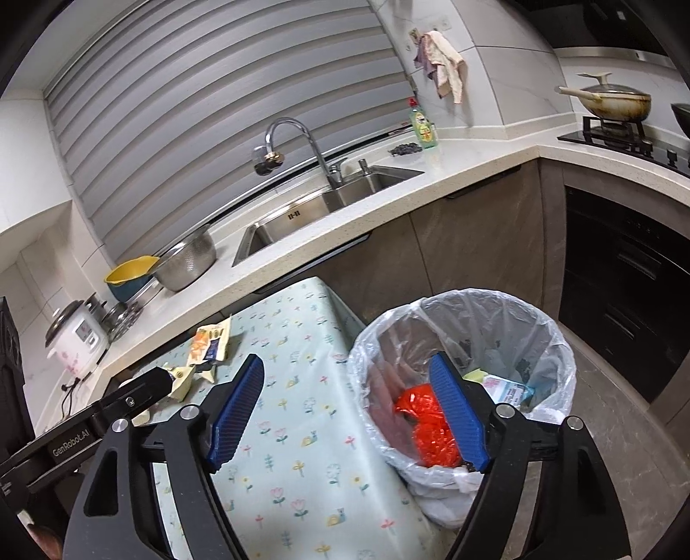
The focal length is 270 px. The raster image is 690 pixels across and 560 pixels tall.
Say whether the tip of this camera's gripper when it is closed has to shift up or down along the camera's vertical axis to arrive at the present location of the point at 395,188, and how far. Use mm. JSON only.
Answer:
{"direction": "up", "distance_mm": 289}

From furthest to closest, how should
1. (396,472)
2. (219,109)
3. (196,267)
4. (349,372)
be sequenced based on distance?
(219,109)
(196,267)
(349,372)
(396,472)

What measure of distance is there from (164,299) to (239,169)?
0.607 meters

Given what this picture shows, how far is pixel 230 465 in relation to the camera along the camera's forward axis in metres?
0.257

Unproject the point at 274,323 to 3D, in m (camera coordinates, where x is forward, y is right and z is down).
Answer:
(0.480, -0.132, 0.063)

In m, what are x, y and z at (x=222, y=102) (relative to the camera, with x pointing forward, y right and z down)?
(0.810, -0.508, -0.768)

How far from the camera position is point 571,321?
0.789m

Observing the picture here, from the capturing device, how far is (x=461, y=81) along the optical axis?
68.5 cm

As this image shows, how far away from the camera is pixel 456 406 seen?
0.085 metres

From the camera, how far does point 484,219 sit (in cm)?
65.7

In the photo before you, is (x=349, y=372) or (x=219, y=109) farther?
(x=219, y=109)

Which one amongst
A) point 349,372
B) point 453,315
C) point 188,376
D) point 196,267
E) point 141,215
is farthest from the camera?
point 141,215

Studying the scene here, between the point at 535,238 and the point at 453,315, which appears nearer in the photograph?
the point at 453,315

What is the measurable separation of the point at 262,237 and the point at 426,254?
625 millimetres

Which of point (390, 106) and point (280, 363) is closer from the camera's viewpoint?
point (280, 363)

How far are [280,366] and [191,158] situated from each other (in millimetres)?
1006

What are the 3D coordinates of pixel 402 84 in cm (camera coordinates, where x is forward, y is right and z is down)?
(94.8, 25.8, -94.8)

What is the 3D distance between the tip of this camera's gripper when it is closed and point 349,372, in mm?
178

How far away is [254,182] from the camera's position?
1.025 metres

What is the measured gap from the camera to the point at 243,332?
1.657ft

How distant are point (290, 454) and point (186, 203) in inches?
43.81

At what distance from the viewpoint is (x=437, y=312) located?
1.167ft

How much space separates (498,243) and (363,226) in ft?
1.454

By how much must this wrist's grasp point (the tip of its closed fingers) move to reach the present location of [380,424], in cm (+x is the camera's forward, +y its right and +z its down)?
(12.3, 3.4, 10.3)

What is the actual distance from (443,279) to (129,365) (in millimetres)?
958

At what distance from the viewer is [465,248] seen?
0.687 m

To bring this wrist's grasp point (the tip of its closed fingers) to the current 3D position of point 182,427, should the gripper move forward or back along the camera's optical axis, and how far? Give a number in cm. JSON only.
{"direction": "back", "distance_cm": 6.6}
